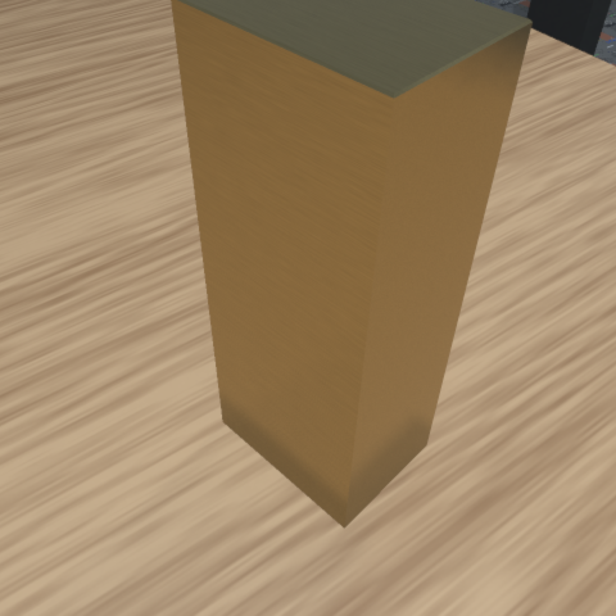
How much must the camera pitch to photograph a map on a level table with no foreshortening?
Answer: 45°.
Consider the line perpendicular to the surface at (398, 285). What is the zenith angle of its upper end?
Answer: 90°.
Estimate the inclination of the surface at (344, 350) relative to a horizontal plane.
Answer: 90°.
